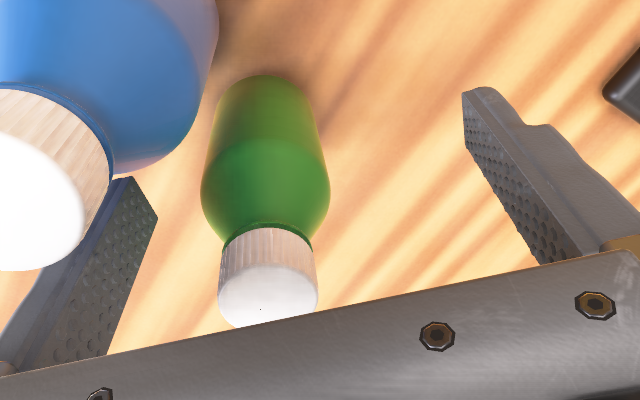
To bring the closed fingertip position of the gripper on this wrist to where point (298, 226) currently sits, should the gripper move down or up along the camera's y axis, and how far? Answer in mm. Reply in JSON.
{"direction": "down", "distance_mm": 22}

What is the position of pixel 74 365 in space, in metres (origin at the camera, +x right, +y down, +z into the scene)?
(-0.040, 0.027, 0.074)

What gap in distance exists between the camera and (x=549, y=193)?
0.097 metres

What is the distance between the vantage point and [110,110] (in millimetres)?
100

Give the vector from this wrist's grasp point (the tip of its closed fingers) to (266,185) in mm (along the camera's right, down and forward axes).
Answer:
(-10, 9, -11)

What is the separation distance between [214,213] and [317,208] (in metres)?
0.034

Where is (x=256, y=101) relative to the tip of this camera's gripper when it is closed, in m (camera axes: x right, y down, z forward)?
(-0.018, -0.025, 0.026)

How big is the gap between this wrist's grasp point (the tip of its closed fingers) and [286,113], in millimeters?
29

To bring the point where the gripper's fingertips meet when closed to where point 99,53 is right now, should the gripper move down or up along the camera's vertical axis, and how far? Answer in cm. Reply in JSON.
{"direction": "up", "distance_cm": 1.9}

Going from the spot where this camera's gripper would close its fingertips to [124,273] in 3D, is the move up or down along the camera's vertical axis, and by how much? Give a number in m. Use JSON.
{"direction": "down", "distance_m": 0.036}

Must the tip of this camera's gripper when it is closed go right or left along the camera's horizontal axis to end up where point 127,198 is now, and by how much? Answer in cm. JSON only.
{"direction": "left", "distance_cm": 5.5}

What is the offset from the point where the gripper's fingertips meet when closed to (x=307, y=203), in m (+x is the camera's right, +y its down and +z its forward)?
(0.003, 0.015, -0.005)

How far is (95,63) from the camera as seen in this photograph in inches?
3.90

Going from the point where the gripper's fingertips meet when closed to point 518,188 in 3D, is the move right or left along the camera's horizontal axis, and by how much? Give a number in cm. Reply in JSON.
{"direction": "right", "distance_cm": 5.4}

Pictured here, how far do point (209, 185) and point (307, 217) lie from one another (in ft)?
0.116

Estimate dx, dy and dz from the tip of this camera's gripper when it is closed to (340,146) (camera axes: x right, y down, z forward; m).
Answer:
(0.018, -0.014, 0.081)

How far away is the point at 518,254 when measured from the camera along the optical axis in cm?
29.4

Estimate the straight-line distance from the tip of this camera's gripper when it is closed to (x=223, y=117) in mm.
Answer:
46

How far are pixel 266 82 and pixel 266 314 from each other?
110mm

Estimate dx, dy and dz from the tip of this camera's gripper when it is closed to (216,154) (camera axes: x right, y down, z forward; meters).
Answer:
(-0.028, -0.002, 0.003)
